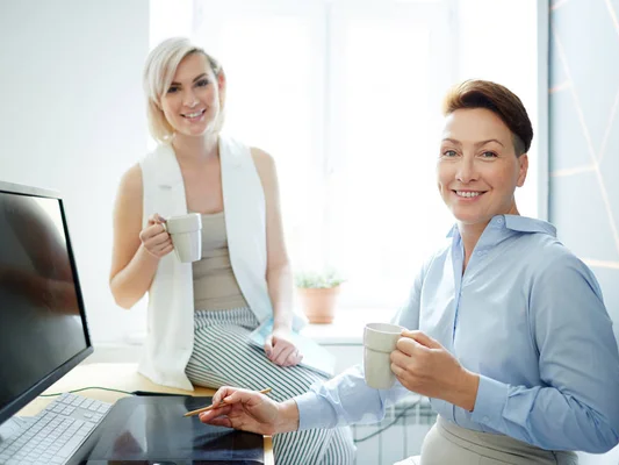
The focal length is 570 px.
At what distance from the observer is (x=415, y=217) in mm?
2914

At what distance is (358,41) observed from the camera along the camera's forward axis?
2818mm

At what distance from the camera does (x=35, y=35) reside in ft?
7.51

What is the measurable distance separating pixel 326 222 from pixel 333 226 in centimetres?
4

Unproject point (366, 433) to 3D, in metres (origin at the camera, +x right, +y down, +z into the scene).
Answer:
(0.24, 0.84, 2.37)

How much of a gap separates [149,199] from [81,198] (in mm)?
778

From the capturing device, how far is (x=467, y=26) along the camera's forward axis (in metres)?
2.74

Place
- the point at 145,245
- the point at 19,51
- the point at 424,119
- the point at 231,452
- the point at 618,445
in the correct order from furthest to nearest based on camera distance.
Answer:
the point at 424,119, the point at 19,51, the point at 145,245, the point at 618,445, the point at 231,452

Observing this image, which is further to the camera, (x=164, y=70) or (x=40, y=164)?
(x=40, y=164)

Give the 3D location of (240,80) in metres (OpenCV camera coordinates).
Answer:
(-0.34, -0.74, 2.77)

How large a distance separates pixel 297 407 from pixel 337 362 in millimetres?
1213

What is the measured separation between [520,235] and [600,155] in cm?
79

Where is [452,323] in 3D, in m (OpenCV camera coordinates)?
(0.29, 0.18, 1.14)

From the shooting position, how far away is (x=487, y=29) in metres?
2.56

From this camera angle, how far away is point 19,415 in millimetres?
1087

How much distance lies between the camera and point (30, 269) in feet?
3.32

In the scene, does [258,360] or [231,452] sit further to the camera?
[258,360]

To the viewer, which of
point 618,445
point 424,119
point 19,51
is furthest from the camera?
point 424,119

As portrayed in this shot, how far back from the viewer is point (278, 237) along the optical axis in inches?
74.6

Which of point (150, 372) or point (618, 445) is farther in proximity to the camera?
point (150, 372)

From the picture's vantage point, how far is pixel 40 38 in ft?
7.51

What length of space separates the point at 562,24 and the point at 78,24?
6.06 feet

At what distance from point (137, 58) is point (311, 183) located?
1005 millimetres
